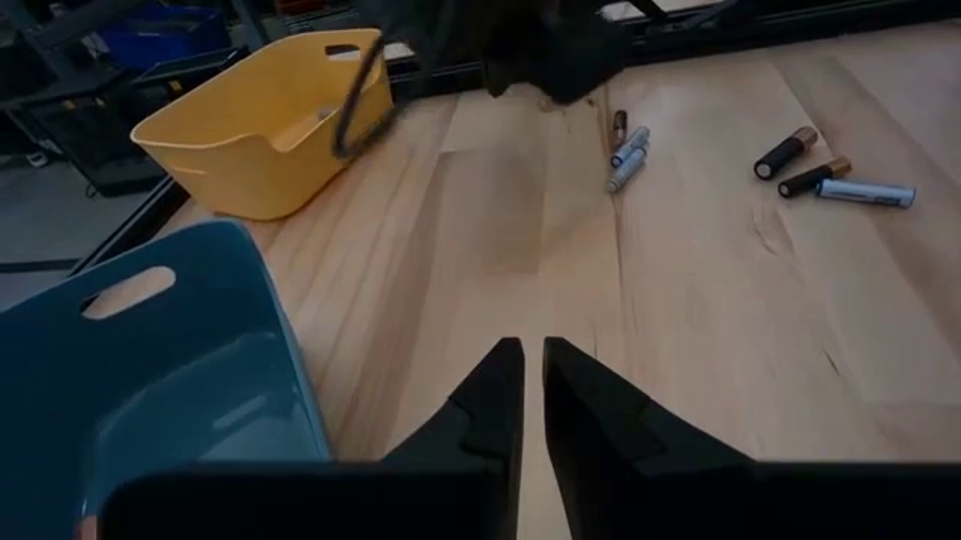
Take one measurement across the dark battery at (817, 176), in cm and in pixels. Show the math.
True span ≈ 4.5 cm
Endpoints: (779, 193), (850, 163)
Span in the image = sqrt((850 - 779)^2 + (193 - 163)^2) = 77 px
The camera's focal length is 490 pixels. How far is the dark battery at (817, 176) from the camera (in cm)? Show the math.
Depth = focal length * true span / span in the image = 490 * 4.5 / 77 = 28.6 cm
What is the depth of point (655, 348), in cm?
23.5
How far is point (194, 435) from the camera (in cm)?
25.5
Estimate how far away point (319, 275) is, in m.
0.33
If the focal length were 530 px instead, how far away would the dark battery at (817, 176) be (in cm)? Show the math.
Depth = focal length * true span / span in the image = 530 * 4.5 / 77 = 31.0 cm
